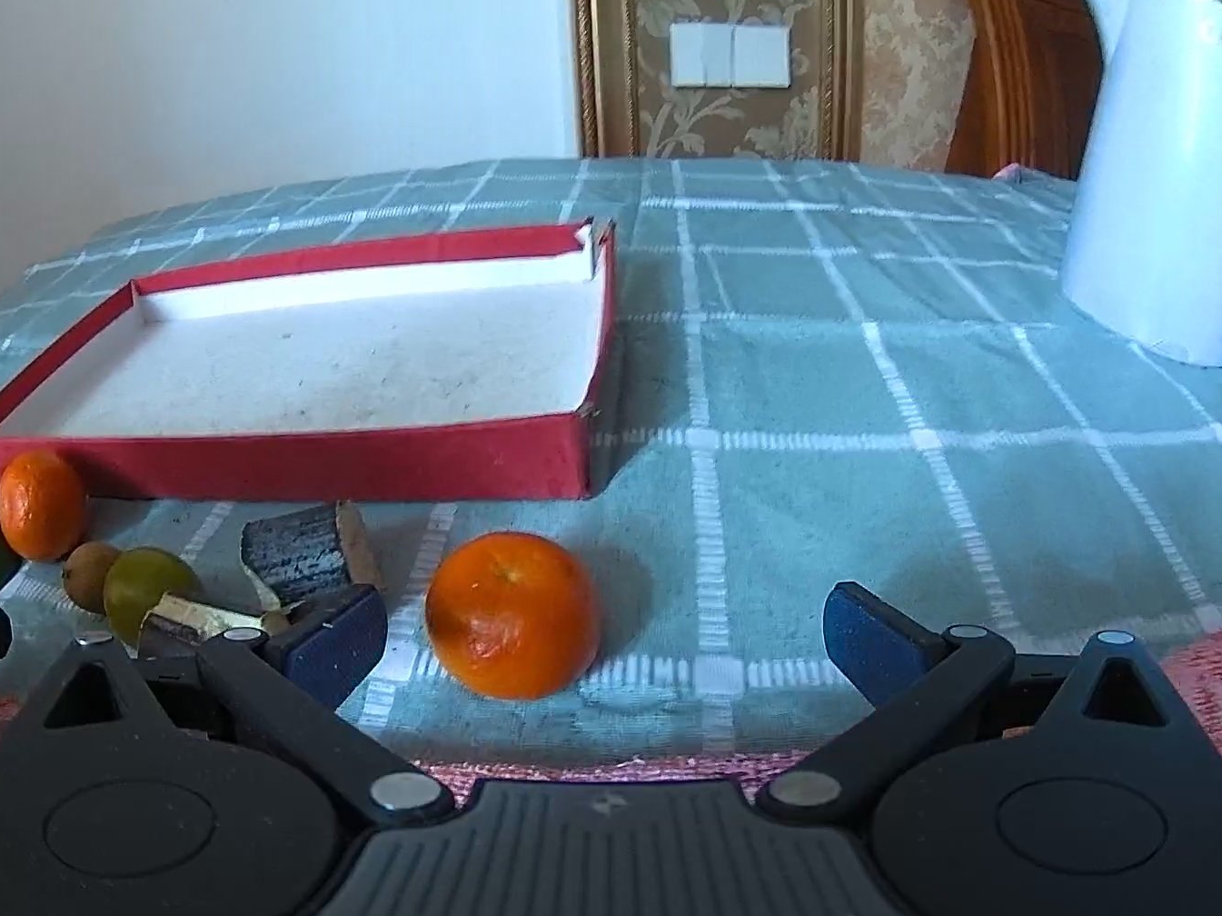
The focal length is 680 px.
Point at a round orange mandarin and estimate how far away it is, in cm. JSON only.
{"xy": [511, 614], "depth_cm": 15.2}
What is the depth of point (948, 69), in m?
0.919
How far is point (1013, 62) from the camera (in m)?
0.808
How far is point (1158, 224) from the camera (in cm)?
28.2
